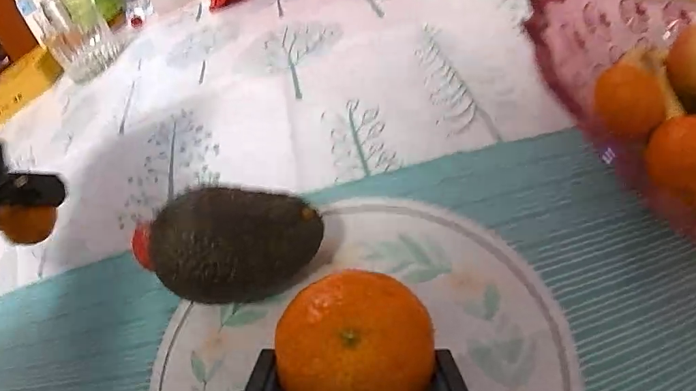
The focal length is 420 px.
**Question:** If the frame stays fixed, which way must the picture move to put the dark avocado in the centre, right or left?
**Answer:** Right

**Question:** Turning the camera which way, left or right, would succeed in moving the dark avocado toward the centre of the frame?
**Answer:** Left

